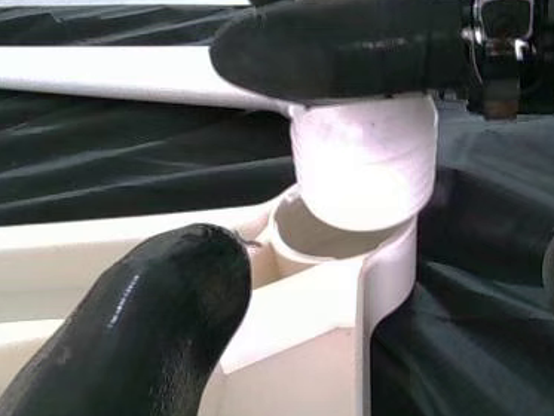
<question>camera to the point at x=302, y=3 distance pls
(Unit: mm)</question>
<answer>The depth is 145 mm.</answer>
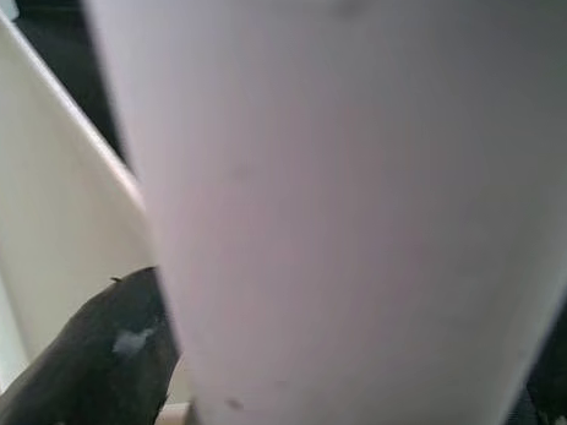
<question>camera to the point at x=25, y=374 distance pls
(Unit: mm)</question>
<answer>The depth is 65 mm.</answer>
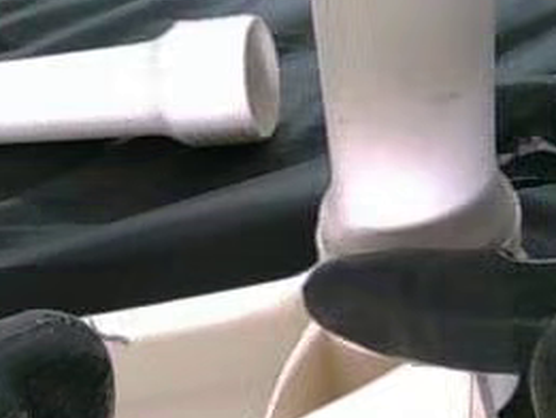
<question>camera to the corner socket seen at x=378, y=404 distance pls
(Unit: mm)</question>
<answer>The depth is 205 mm.</answer>
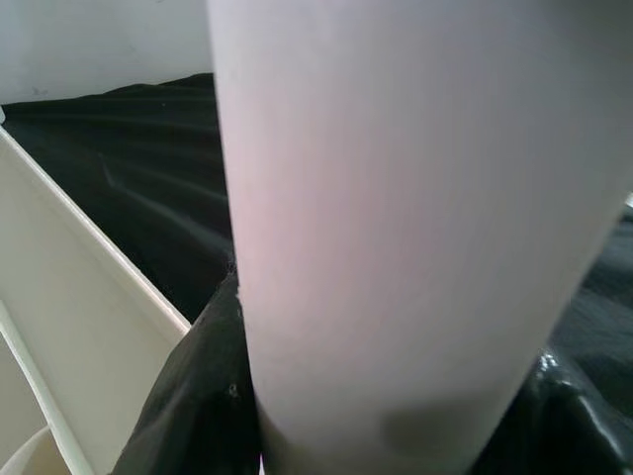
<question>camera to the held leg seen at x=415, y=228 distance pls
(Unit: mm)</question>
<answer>The depth is 48 mm.</answer>
